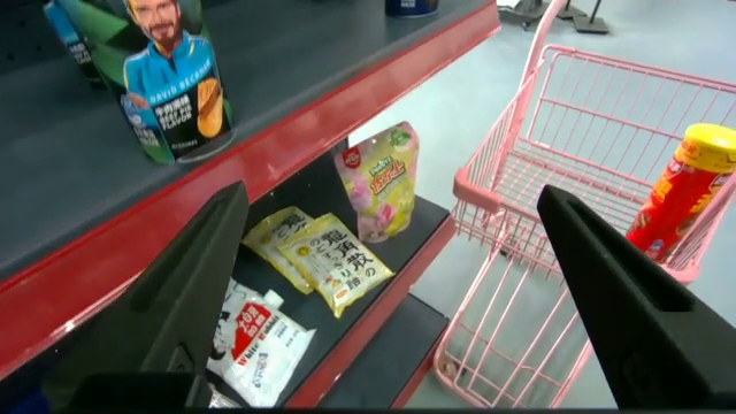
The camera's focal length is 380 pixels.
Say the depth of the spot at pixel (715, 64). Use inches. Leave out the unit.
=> 97.4
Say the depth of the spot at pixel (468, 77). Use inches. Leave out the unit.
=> 87.6
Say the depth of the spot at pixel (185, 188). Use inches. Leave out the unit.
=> 9.8
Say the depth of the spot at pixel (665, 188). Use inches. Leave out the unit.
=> 20.9
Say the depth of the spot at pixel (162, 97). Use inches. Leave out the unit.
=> 8.7
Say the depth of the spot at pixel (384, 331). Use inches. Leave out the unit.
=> 39.4
